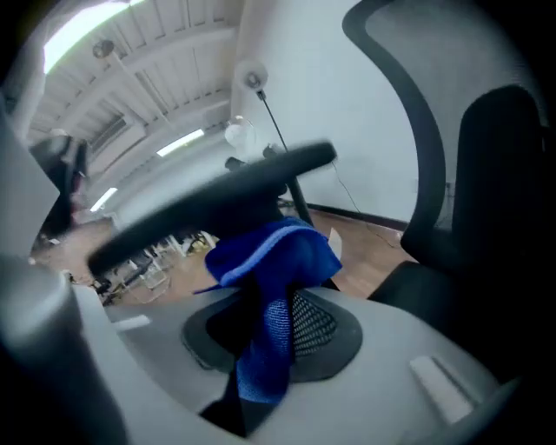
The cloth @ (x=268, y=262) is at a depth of 99 millimeters.
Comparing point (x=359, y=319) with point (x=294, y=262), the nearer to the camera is point (x=359, y=319).
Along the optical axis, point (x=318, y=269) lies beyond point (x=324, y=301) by 32 millimeters.
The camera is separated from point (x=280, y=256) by 100 millimeters.
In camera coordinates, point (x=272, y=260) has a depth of 99 millimeters.
